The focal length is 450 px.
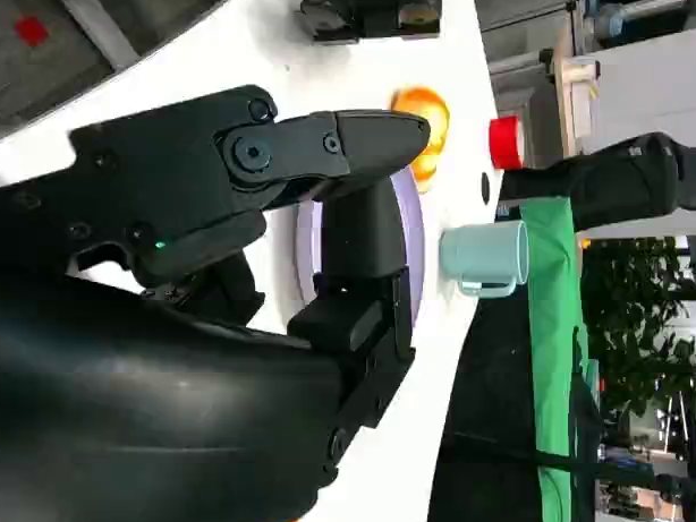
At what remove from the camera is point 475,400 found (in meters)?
0.884

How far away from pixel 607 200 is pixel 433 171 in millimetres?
1091

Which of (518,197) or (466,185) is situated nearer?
(466,185)

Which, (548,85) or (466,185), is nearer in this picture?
(466,185)

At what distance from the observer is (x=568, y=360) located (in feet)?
3.102

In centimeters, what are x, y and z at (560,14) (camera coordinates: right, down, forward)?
(88.4, -103.2, 185.3)

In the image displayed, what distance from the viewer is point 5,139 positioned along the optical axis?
0.161 metres

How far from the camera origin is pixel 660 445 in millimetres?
4053

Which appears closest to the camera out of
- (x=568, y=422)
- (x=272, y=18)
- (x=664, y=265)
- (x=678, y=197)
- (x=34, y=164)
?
(x=34, y=164)

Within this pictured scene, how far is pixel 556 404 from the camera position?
83.8cm

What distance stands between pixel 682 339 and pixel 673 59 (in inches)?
107.76

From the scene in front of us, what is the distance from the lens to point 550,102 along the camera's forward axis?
1897mm

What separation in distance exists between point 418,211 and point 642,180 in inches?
45.27

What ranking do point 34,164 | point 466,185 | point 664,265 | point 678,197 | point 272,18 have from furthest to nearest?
point 664,265, point 678,197, point 466,185, point 272,18, point 34,164

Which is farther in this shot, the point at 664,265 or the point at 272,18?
the point at 664,265

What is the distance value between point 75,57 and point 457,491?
3.701 feet

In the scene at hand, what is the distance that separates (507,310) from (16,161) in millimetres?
981

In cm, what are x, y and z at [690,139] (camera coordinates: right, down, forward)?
(143.4, -50.9, 185.6)

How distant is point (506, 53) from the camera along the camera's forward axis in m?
1.984

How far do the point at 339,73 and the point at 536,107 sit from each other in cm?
184.5

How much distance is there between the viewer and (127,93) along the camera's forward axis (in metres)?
0.201

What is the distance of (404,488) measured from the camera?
0.443m

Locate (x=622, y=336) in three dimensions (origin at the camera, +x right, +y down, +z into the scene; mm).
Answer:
(2280, 632, 3659)
